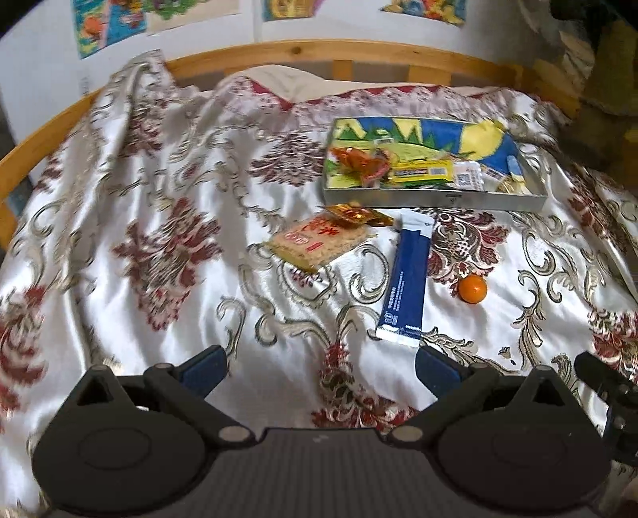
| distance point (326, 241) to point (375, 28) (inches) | 25.2 |
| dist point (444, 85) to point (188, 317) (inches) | 30.5 |
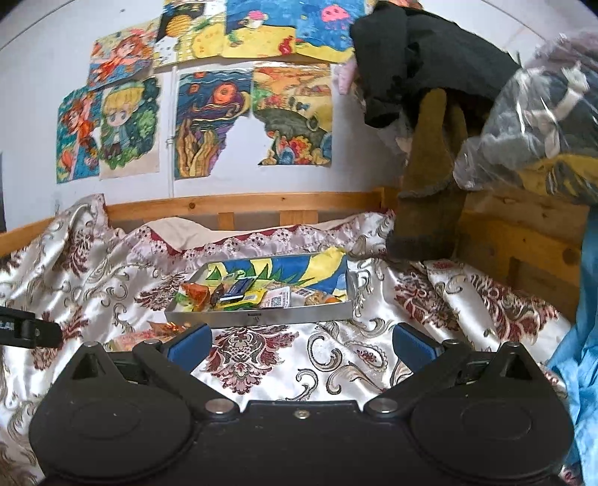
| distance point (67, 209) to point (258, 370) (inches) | 28.2 |
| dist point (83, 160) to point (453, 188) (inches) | 46.1 |
